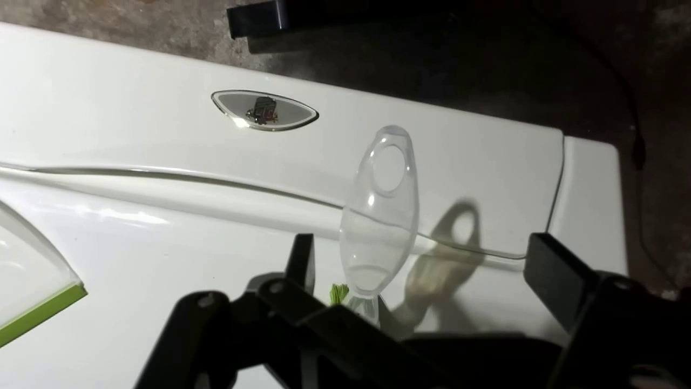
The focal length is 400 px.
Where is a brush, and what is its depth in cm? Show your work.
Pixel: (379, 240)
Edge pixels: (343, 210), (416, 237)
Apparent span = √((416 - 343)² + (237 - 210)²) = 78 px
Physical span ≈ 6.5 cm
Depth = focal length · physical span / apparent span = 400 · 6.5 / 78 = 33.3 cm
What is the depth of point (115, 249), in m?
0.321
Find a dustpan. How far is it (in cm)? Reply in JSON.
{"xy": [32, 275], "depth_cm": 31.5}
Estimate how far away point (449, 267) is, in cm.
33.1
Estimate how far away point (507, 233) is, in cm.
33.6
